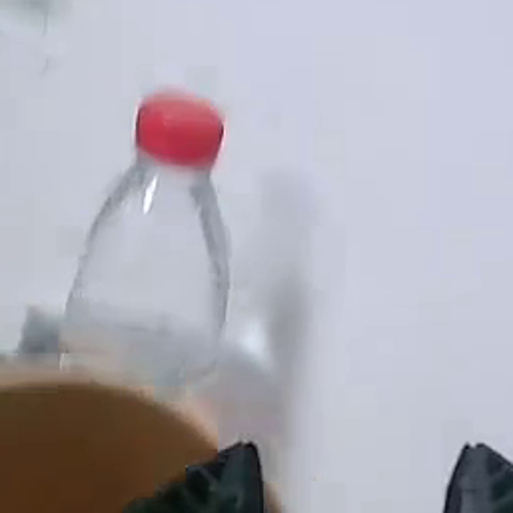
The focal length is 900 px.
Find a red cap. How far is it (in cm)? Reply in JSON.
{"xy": [178, 124], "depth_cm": 30.7}
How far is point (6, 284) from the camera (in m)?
0.52
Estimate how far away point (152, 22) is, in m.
0.42
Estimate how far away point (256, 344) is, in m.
0.43
